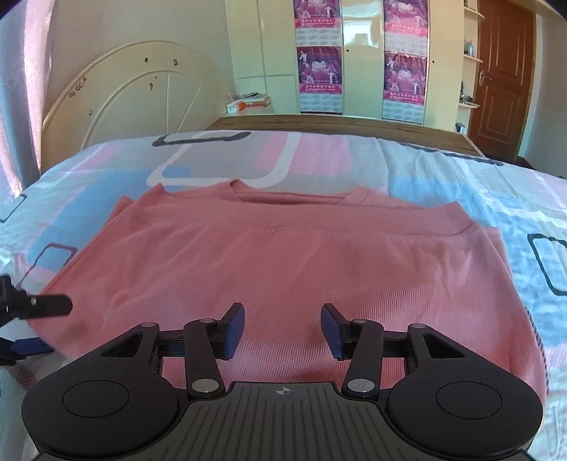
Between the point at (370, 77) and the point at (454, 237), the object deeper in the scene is the point at (370, 77).
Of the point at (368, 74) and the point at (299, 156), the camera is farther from the point at (368, 74).
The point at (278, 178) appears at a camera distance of 38.0 centimetres.
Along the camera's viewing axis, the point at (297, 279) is 22.7 centimetres out.
